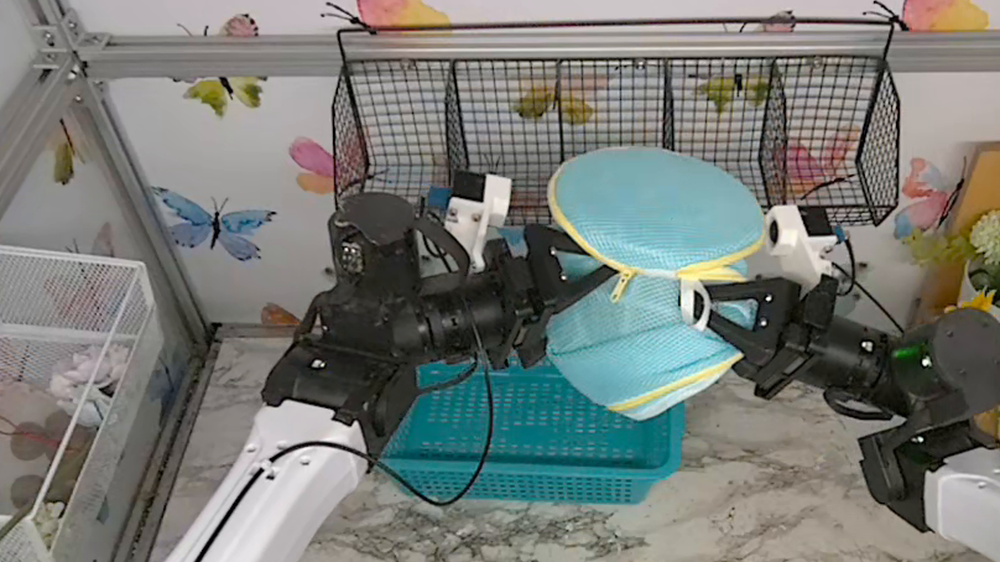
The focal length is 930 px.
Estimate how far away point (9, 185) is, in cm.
84.0
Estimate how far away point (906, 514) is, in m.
0.69
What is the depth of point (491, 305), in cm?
67.3
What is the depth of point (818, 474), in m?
1.09
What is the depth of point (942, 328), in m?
0.62
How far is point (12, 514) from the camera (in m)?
0.60
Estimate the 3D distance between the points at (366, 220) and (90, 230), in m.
0.62
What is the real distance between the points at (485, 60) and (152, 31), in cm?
34.3
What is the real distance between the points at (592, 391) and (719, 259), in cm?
13.8
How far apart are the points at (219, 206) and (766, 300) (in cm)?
75.4
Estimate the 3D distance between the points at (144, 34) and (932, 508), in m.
0.88
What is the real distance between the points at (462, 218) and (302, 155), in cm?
45.0
